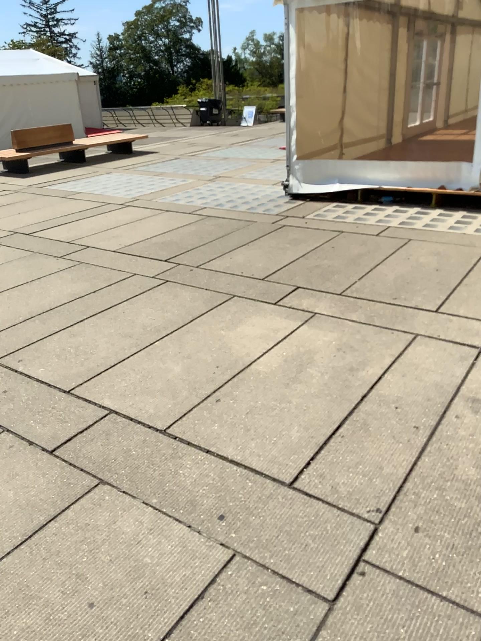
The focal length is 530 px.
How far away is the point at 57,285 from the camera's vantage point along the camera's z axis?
471 cm

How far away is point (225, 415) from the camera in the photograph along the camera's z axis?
2.81m

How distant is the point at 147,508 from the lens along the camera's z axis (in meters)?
2.21

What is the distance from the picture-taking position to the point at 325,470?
2.36 m

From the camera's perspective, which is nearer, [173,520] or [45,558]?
[45,558]

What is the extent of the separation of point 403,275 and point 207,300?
1.73 metres

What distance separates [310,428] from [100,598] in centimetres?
125

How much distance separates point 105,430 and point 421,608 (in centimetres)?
167

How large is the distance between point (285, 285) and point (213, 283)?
642 mm

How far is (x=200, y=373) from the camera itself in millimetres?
3240

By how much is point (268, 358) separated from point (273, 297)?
978 mm

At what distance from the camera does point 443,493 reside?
2.21 m

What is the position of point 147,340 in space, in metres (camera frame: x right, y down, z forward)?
(-0.63, 0.19, 3.67)

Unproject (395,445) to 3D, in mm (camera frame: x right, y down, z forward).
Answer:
(737, 623, 2502)

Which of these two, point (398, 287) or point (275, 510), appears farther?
point (398, 287)

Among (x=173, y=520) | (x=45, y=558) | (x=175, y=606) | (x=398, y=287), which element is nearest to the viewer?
(x=175, y=606)

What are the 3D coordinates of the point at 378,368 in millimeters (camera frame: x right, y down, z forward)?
(831, 327, 3178)

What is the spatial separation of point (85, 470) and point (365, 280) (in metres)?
2.95

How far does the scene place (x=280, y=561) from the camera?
194 cm

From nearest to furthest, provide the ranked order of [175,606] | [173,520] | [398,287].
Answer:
[175,606], [173,520], [398,287]

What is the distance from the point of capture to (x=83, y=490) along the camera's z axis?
233cm

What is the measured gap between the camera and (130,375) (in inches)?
128

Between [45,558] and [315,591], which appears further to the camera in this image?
[45,558]
